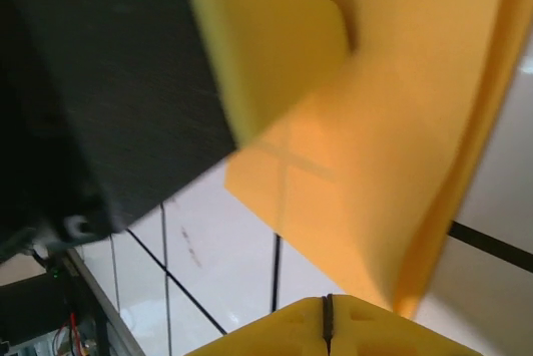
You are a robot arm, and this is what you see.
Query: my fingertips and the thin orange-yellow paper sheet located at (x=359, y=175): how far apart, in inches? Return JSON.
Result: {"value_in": 1.5}
